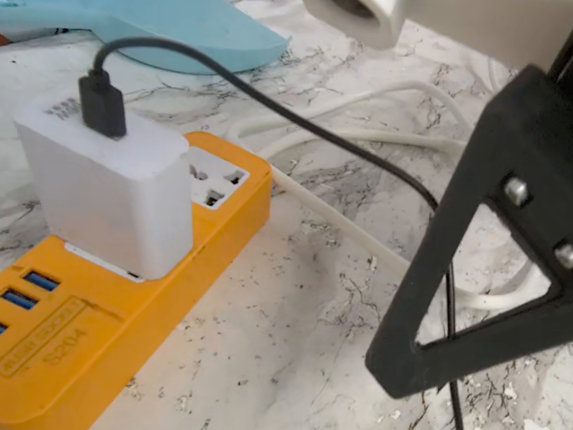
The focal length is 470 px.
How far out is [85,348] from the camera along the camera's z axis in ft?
0.65

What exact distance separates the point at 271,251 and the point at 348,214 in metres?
0.06

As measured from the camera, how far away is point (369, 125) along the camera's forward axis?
0.39m

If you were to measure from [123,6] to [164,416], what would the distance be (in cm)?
32.8

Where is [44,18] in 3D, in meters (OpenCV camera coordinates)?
(-0.141, -0.112, 0.378)

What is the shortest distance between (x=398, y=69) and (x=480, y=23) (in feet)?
1.14

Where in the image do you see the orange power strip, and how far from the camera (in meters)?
[66, 352], 0.198 meters

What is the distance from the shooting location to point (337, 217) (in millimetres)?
282

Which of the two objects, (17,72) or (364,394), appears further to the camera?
(17,72)

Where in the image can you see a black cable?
(338, 140)

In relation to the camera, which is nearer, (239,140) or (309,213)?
(309,213)

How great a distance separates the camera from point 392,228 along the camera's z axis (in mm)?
299

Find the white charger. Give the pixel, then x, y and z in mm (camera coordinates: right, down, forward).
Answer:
(102,189), at (-61, -7, 200)

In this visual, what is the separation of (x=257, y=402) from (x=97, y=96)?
0.405 ft

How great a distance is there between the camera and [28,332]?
0.20 metres

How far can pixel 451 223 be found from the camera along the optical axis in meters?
0.11

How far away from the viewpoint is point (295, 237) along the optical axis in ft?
0.95

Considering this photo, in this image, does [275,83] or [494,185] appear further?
[275,83]

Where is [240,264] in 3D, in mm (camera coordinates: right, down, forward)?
(-21, 26, 273)

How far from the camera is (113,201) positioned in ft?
0.66
